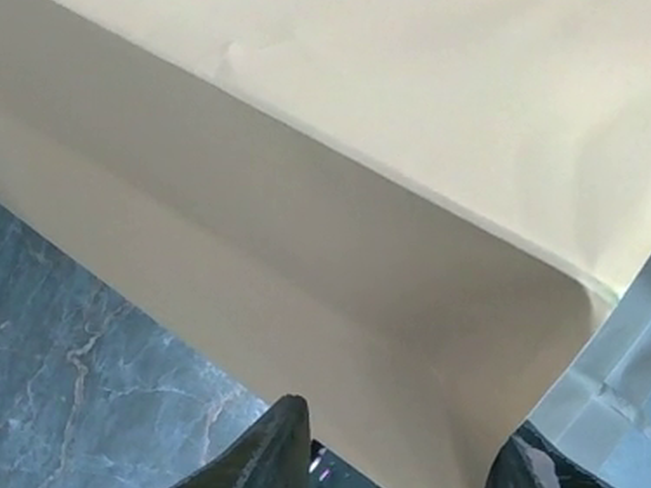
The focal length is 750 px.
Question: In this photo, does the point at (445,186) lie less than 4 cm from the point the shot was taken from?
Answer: no

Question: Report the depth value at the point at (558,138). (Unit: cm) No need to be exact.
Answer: 11 cm

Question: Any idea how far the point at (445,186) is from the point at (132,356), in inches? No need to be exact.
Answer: 10 in

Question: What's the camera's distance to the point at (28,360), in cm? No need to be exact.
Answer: 31 cm

